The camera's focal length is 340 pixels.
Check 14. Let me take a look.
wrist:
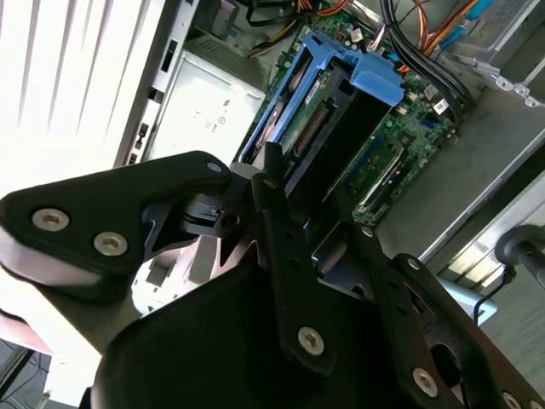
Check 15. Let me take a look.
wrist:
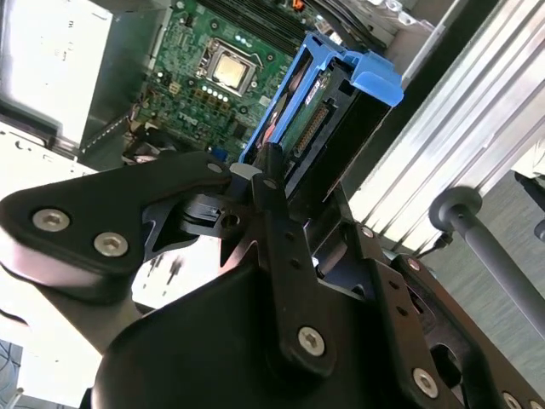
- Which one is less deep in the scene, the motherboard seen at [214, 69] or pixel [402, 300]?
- pixel [402, 300]
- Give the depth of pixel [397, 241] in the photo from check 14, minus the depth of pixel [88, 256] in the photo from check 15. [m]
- 0.393 m
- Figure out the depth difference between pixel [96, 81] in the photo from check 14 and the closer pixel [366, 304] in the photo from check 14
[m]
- 0.358 m
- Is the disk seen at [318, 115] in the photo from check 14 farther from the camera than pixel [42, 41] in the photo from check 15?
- no
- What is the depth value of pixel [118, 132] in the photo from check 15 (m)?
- 0.420 m
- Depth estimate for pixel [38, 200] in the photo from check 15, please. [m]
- 0.070 m
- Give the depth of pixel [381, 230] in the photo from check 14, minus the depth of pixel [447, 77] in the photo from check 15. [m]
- 0.073 m
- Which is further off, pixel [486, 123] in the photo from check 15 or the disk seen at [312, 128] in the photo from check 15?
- pixel [486, 123] in the photo from check 15
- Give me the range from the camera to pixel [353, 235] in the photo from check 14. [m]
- 0.120 m
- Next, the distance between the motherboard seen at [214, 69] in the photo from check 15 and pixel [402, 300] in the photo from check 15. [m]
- 0.391 m
